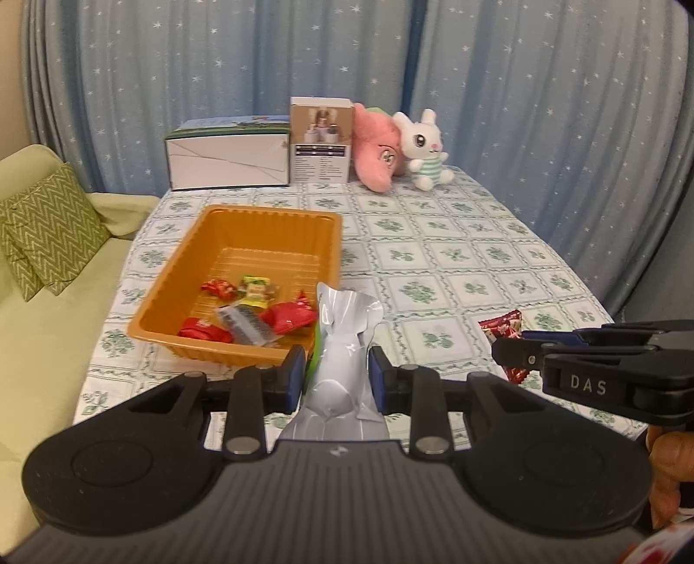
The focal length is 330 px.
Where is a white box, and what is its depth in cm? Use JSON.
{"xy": [247, 149], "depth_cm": 62.2}
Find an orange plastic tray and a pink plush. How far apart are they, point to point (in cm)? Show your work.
Orange plastic tray: pixel (295, 247), depth ≈ 49.6 cm
Pink plush: pixel (377, 151), depth ≈ 69.2 cm
Gap in the image plane ≈ 28.2 cm
Depth gap = 69.2 − 49.6 = 19.6 cm
Distance = √(gap in the image plane² + depth gap²) = √(28.2² + 19.6²) = 34.3 cm
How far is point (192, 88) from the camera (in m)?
0.841
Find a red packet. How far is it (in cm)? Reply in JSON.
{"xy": [504, 326], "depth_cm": 20.1}
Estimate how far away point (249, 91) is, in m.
0.862
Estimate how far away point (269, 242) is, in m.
0.493
